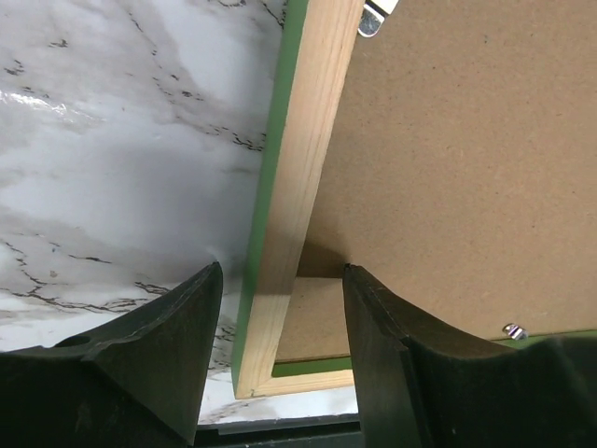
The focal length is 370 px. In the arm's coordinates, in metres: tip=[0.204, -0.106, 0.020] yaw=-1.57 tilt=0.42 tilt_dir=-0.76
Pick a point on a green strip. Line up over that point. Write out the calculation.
Green strip: pixel (284, 60)
Spot straight below the gripper: (285, 274)
Offset right in the picture: about 0.003 m
Offset up in the picture: about 0.080 m
Picture right, in the arm's axes = (cos(yaw), sin(yaw)) = (cos(-1.57), sin(-1.57)) = (0.001, -1.000)
Picture up, in the arm's axes = (-sin(yaw), cos(yaw)) = (1.000, 0.001)
Move = offset right * picture right + offset up * picture up = 0.003 * (0.001, -1.000) + 0.080 * (1.000, 0.001) = (0.080, -0.003) m
Goal = tip + move = (0.204, -0.106) + (0.080, -0.003) = (0.284, -0.109) m
Length of the move = sqrt(0.080^2 + (-0.003)^2) = 0.080 m
Already lined up (within 0.02 m)? 0.080 >= 0.02, so no
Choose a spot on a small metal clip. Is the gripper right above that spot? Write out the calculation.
Small metal clip: pixel (371, 25)
Spot straight below the gripper: (285, 274)
Offset right in the picture: about 0.031 m
Offset up in the picture: about 0.089 m
Picture right, in the arm's axes = (cos(yaw), sin(yaw)) = (cos(-1.57), sin(-1.57)) = (0.001, -1.000)
Picture up, in the arm's axes = (-sin(yaw), cos(yaw)) = (1.000, 0.001)
Move = offset right * picture right + offset up * picture up = 0.031 * (0.001, -1.000) + 0.089 * (1.000, 0.001) = (0.089, -0.031) m
Goal = tip + move = (0.204, -0.106) + (0.089, -0.031) = (0.293, -0.137) m
Length of the move = sqrt(0.089^2 + (-0.031)^2) = 0.094 m
Lined up (within 0.02 m)? 0.094 >= 0.02, so no
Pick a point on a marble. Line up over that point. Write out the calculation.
Marble: pixel (135, 100)
Spot straight below the gripper: (285, 274)
Offset right in the picture: about -0.042 m
Offset up in the picture: about 0.070 m
Picture right, in the arm's axes = (cos(yaw), sin(yaw)) = (cos(-1.57), sin(-1.57)) = (0.001, -1.000)
Picture up, in the arm's axes = (-sin(yaw), cos(yaw)) = (1.000, 0.001)
Move = offset right * picture right + offset up * picture up = -0.042 * (0.001, -1.000) + 0.070 * (1.000, 0.001) = (0.070, 0.042) m
Goal = tip + move = (0.204, -0.106) + (0.070, 0.042) = (0.274, -0.064) m
Length of the move = sqrt(0.070^2 + 0.042^2) = 0.082 m
Already lined up (within 0.02 m)? 0.082 >= 0.02, so no
